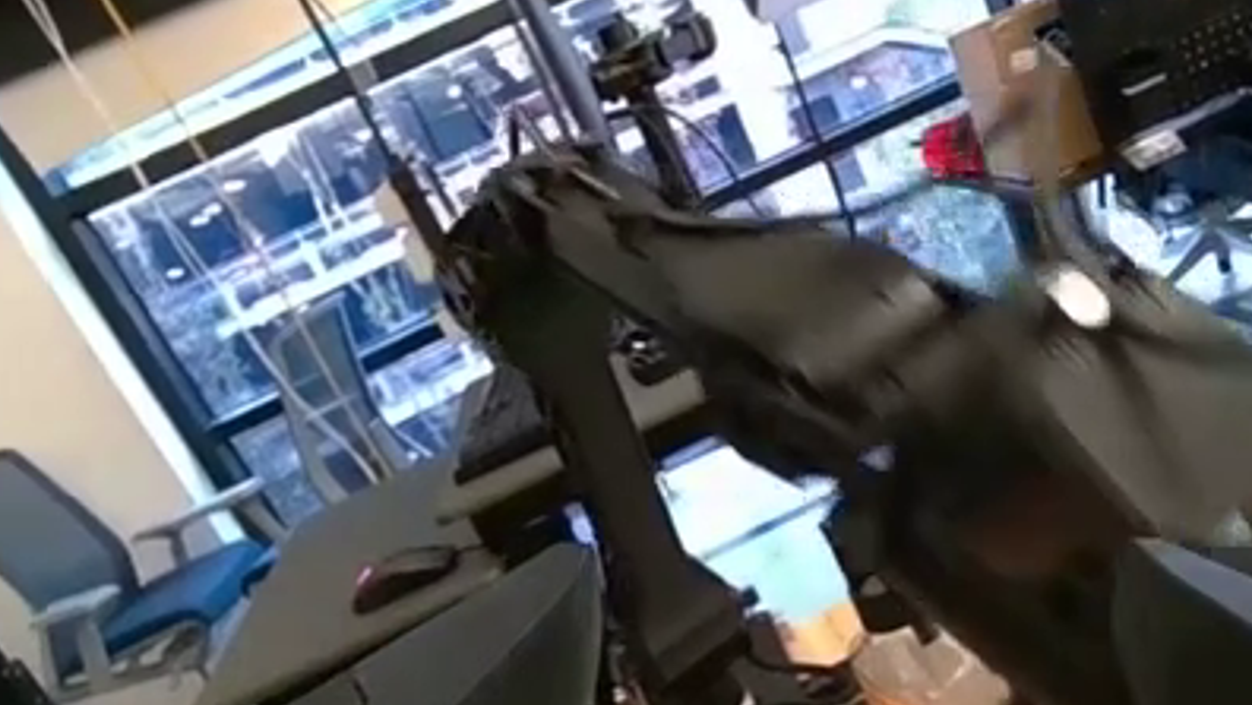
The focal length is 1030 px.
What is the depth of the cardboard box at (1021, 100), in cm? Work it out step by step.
Real size ≈ 24.3 cm
Endpoints: (974, 116), (1076, 82)
Size in pixels = √((1076 - 974)² + (116 - 82)²) = 108 px
Distance = focal length × real size / size in pixels = 1030 × 24.3 / 108 = 231.8 cm
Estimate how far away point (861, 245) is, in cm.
34.2
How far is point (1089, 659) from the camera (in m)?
0.271
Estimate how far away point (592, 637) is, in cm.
10.1
